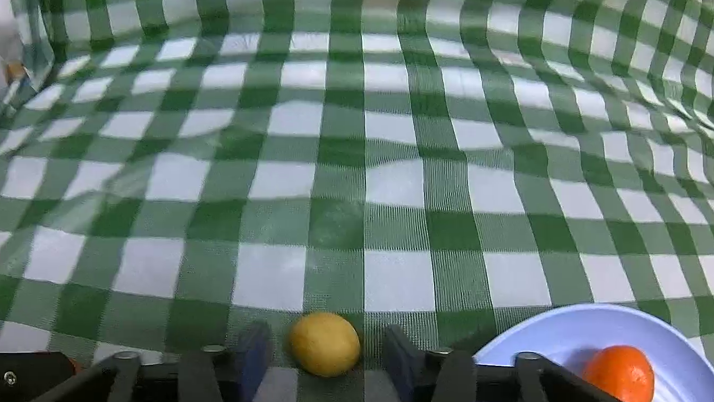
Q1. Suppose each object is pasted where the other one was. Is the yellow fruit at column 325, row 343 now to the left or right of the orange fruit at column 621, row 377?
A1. right

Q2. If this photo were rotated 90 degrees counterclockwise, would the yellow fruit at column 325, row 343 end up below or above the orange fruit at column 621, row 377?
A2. below

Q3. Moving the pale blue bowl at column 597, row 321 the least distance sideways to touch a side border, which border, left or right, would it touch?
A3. right

